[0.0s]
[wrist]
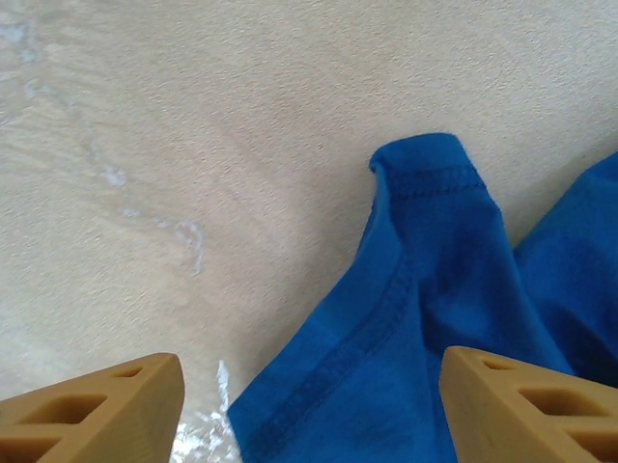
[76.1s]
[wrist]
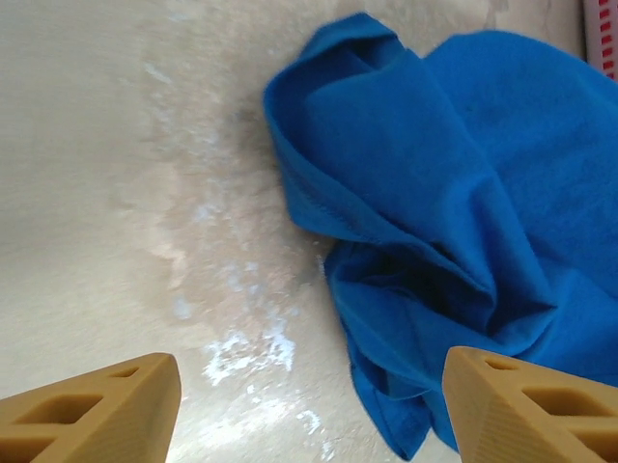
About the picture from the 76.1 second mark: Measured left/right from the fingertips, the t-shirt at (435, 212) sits 4.4 cm to the right.
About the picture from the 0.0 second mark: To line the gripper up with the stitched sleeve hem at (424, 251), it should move 3.5 cm to the right and 1.5 cm up.
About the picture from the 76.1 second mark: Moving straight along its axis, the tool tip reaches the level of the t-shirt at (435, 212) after 5.1 cm.
